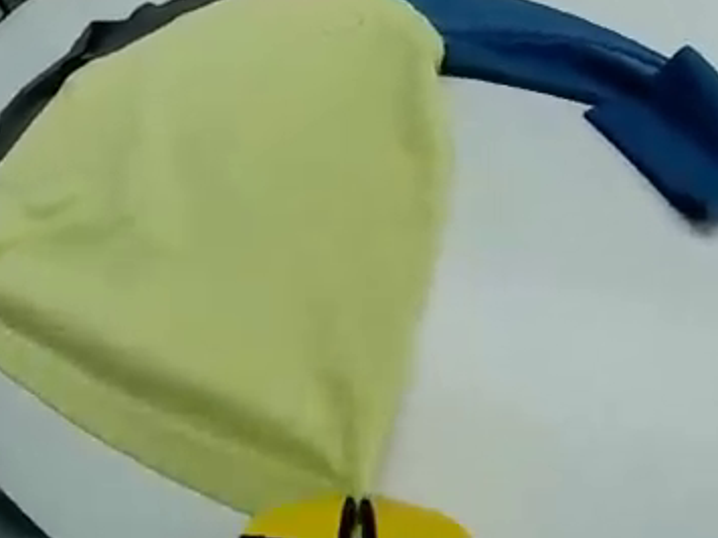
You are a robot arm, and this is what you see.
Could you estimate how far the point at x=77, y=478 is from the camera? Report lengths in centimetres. 12.8cm
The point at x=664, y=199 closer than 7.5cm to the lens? No
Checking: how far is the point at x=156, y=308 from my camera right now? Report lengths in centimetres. 16.0cm
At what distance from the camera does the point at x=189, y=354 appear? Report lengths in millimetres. 146mm
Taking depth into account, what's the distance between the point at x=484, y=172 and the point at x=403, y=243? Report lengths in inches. 2.1in
